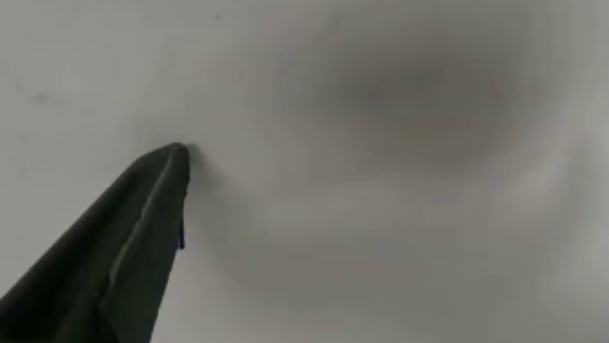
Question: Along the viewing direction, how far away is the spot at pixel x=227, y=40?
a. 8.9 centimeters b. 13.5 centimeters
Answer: b

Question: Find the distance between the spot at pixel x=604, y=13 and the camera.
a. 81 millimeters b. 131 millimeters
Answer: b

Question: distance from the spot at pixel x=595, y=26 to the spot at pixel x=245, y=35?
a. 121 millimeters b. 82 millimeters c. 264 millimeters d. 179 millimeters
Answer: b

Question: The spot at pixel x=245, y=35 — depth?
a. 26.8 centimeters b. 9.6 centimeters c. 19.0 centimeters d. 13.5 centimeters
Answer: d

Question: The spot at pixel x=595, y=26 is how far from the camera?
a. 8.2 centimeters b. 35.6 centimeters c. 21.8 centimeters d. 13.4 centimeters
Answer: d

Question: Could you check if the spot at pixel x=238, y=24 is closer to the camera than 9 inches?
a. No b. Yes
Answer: b

